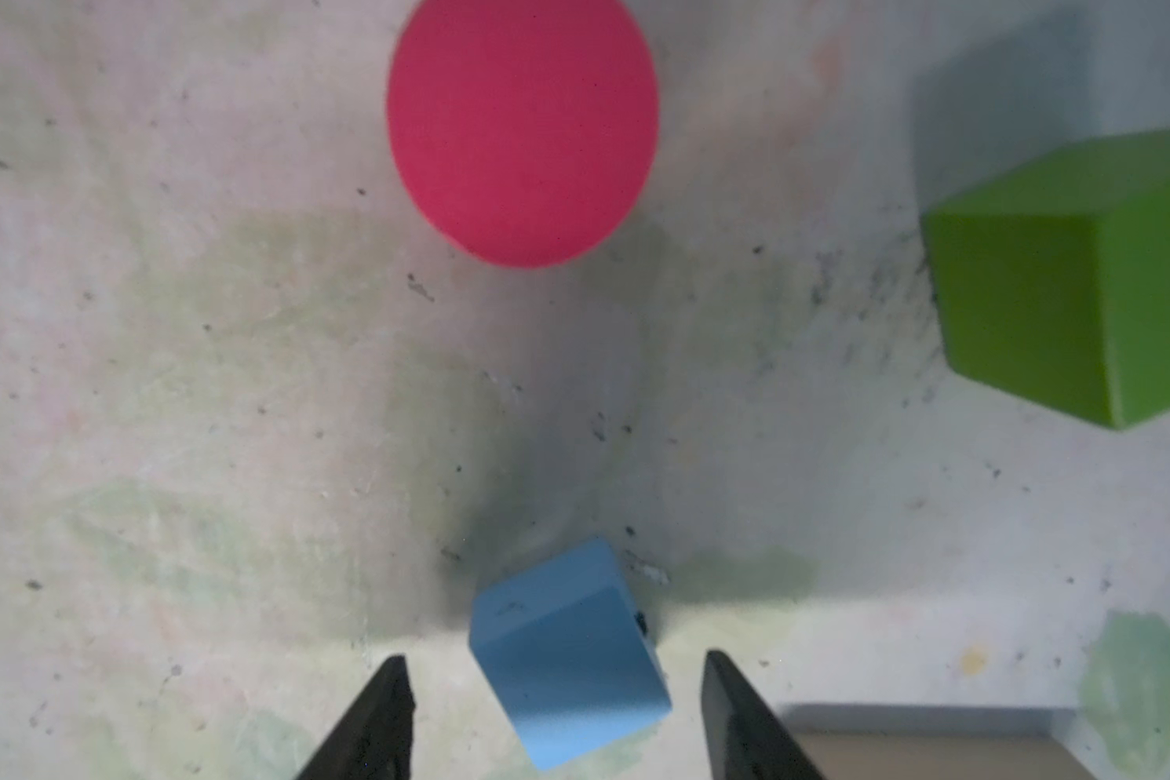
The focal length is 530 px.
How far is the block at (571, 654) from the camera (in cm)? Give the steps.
True size ≈ 2.9 cm
Edge pixels: (494, 691), (640, 623)
Size in the image = sqrt((640 - 494)^2 + (691 - 623)^2) = 161 px
Distance from the camera = focal length * true size / size in the image = 530 * 2.9 / 161 = 9.5 cm
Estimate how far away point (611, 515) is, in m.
0.104
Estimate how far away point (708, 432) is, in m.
0.101
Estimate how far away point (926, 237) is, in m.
0.094
